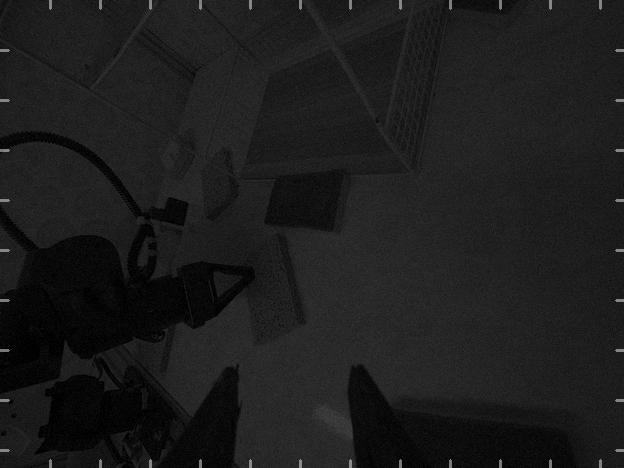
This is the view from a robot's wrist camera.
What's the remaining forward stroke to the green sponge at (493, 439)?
1.7 inches.
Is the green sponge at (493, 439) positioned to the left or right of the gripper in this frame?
Right.
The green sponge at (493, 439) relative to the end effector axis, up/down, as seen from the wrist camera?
Down by 4.5 inches.
